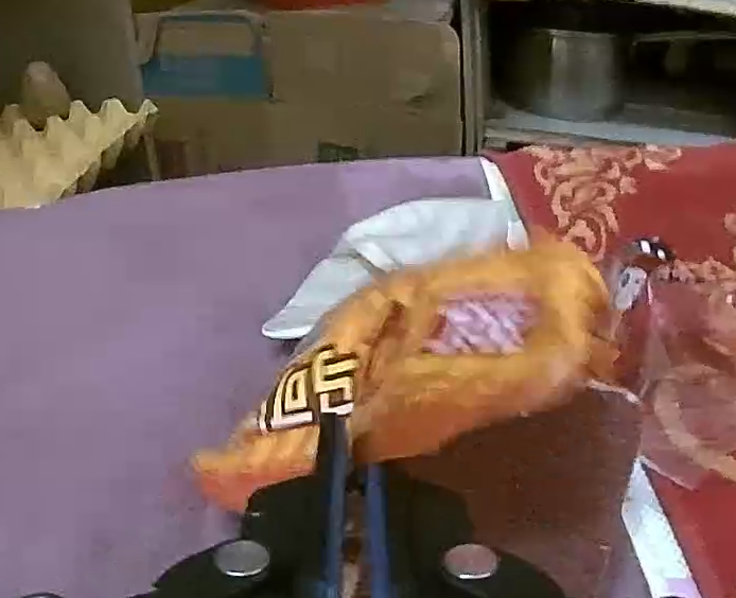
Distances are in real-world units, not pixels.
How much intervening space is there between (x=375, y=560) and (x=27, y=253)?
11.84 inches

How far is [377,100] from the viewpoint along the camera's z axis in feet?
2.024

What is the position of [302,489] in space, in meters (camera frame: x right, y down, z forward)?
(-0.010, 0.029, 0.098)

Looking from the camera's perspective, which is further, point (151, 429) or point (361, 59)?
point (361, 59)

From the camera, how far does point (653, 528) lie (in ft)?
0.576

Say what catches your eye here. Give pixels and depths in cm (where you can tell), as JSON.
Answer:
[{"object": "dark red flat wrapper", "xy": [526, 476], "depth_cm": 13.1}, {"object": "orange snack wrapper", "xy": [437, 355], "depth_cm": 12.4}, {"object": "white crumpled paper", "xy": [409, 248]}, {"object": "clear plastic wrapper", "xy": [702, 359]}]

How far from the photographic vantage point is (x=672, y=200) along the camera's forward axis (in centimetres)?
32.7

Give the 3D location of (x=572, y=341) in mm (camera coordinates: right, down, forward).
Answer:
(37, 8, 115)

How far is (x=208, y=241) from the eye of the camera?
311mm

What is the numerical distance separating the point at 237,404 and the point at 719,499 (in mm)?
167

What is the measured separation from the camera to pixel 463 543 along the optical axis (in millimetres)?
85

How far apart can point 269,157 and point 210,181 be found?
1.144 ft

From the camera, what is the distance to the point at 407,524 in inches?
3.53

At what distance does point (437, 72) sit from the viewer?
1.913 ft

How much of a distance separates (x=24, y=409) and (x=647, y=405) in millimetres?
231

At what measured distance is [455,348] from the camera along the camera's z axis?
0.124 m

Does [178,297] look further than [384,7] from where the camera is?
No
